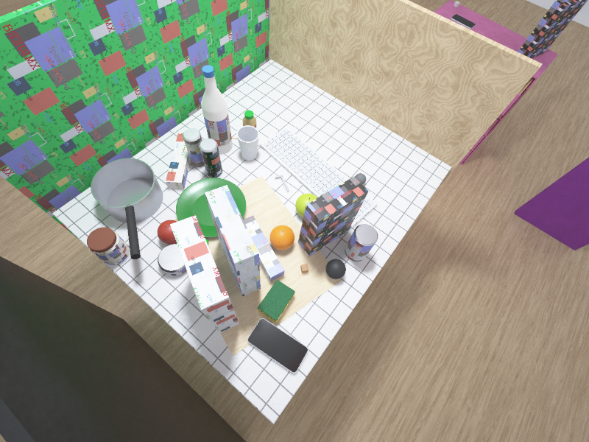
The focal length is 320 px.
<question>Length of the straight line joining the box at (x=235, y=239) and the pot at (x=128, y=189)? Give it in millimetres.</question>
<answer>530 mm</answer>
<question>Length of the straight line joining the can at (x=361, y=242) and the spot at (x=192, y=255)? Give it in millimetres.</question>
<answer>432 mm</answer>
<question>Length of the straight line joining the spot at (x=313, y=188) and the spot at (x=251, y=149)? Give it in millimetres.</question>
<answer>238 mm</answer>
<question>Length of the straight line joining the spot at (x=138, y=189) and the spot at (x=293, y=135)? Give it in millimetres.</question>
<answer>547 mm</answer>
<question>Length of the straight line joining the spot at (x=442, y=305) and the spot at (x=251, y=126)? Give it in millimetres.</question>
<answer>1521 mm</answer>
<question>depth of the spot at (x=293, y=135)
Give it in millimetres.</question>
<answer>1138 mm</answer>
<question>Which is farther from the spot the photo was taken from, the pot at (x=128, y=189) or the box at (x=235, y=239)?</question>
<answer>the pot</answer>
<question>what is distance of the can at (x=361, y=242) to the camera
Give it in millimetres.</question>
<answer>841 mm</answer>
